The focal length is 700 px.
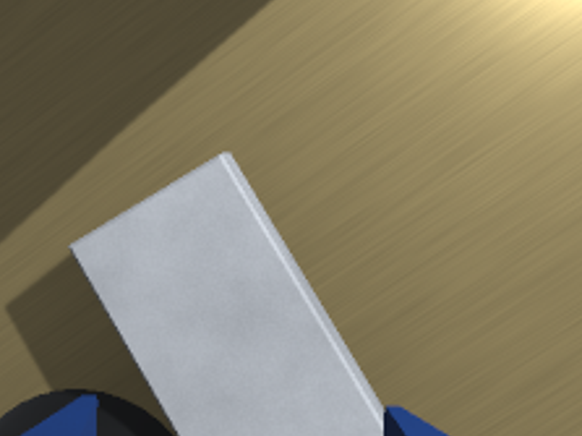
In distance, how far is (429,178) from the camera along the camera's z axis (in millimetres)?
228

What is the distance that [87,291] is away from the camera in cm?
23.1

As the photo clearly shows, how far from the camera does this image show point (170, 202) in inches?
7.75

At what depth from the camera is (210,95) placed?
0.737 ft

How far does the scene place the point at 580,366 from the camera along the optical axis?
233mm

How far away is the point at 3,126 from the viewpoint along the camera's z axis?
22.5 cm

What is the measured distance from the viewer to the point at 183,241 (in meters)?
0.20

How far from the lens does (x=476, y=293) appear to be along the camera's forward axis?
9.10 inches
